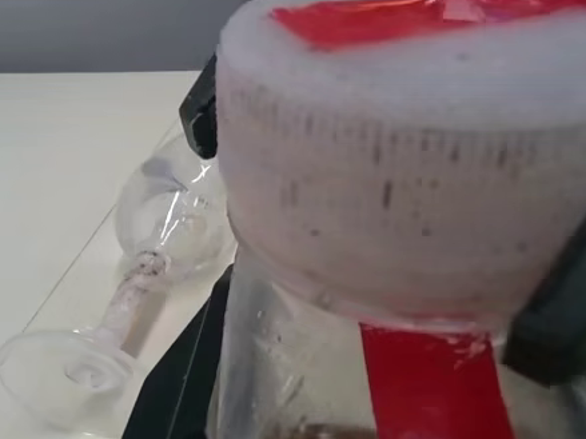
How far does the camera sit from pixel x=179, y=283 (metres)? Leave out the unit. 0.32
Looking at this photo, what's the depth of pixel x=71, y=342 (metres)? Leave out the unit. 0.22
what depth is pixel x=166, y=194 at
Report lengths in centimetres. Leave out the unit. 31
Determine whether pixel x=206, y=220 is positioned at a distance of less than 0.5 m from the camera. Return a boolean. true
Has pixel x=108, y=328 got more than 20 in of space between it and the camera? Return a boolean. false
